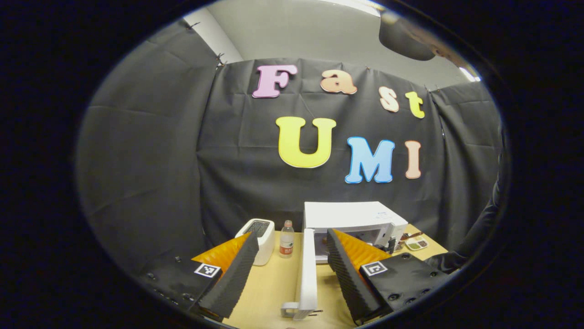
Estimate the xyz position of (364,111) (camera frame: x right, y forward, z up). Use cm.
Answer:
(48.8, 82.5, 42.7)

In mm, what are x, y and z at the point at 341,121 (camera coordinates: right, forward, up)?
(313, 838, 324)

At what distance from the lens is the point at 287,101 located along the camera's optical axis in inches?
32.65

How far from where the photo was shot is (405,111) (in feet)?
2.66

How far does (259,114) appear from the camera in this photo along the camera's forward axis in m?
0.82

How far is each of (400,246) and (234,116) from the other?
4.203ft

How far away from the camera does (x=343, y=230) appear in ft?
1.51

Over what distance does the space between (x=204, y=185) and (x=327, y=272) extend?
0.87 meters

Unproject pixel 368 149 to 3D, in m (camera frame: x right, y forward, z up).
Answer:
(0.491, 0.830, 0.128)

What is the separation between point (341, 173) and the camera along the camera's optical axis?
0.85 meters

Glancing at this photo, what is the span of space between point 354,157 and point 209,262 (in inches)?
35.32

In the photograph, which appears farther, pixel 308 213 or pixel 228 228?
pixel 228 228

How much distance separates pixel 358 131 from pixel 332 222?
25.78 inches

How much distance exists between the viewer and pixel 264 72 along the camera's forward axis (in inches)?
32.80

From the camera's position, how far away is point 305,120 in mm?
835

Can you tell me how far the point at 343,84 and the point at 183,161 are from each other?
45.91 inches

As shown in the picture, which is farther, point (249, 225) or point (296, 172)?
point (296, 172)

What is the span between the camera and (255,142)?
811mm

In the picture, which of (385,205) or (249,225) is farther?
(385,205)

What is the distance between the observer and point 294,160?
0.81 meters

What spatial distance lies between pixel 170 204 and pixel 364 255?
80.9 cm
